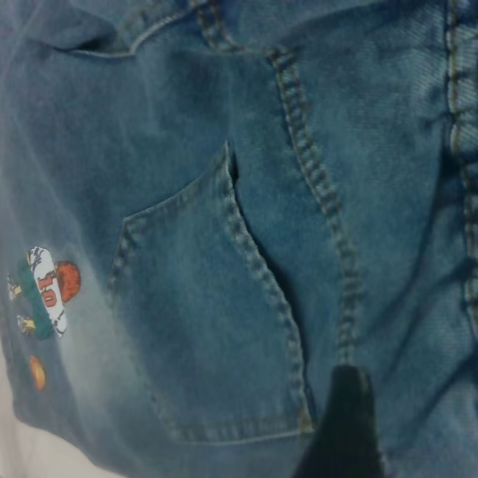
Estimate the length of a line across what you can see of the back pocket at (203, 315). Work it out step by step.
True span ≈ 11.1 cm
Endpoints: (161, 203), (249, 439)
Span in pixels = √((249 − 161)² + (439 − 203)²) = 252 px
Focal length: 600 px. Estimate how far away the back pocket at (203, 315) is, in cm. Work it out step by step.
Depth = focal length × true span ÷ span in pixels = 600 × 11.1 ÷ 252 = 26.4 cm
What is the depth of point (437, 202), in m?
0.160
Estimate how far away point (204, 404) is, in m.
0.269
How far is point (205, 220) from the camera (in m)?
0.242
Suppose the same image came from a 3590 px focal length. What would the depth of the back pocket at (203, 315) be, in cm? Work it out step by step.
Depth = focal length × true span ÷ span in pixels = 3590 × 11.1 ÷ 252 = 158.1 cm
